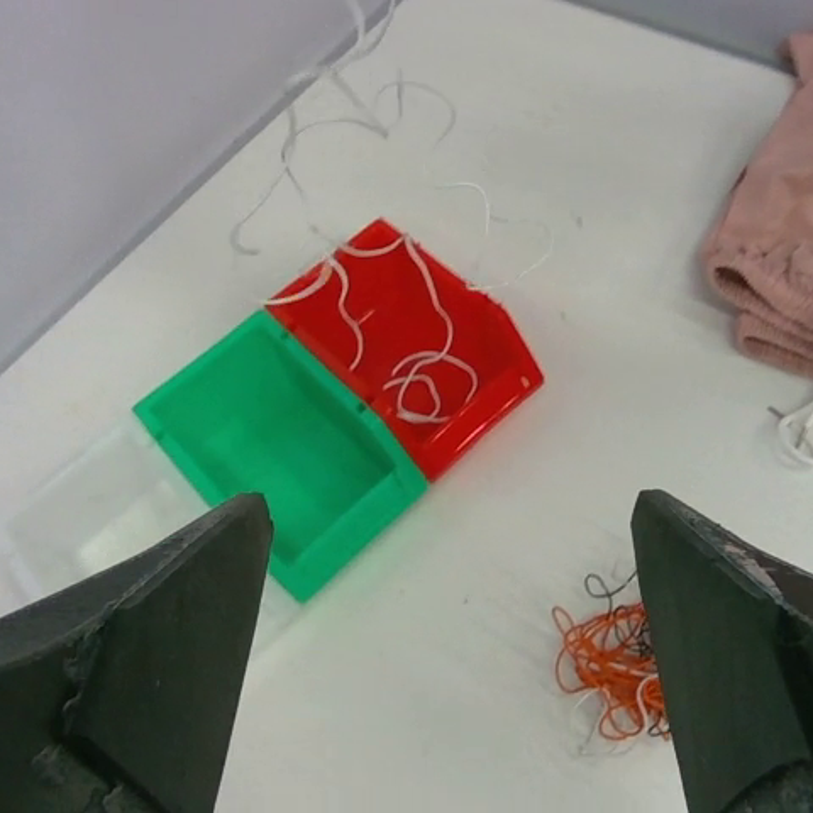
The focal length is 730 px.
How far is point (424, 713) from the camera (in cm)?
47.9
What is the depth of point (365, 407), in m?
0.503
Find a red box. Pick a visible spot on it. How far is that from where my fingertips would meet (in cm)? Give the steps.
Where the fingertips would meet: pixel (449, 500), depth ≈ 14.9 cm
Red box: pixel (390, 304), depth ≈ 58.9 cm
Ahead = object depth − fingertip depth = 58.9 − 14.9 = 44.0 cm
Right of the fingertips ≈ -5.3 cm
Down from the fingertips ≈ -10.3 cm
Distance = √(ahead² + right² + down²) = √(44.0² + (-5.3)² + (-10.3)²) = 45.5 cm
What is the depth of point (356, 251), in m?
0.567
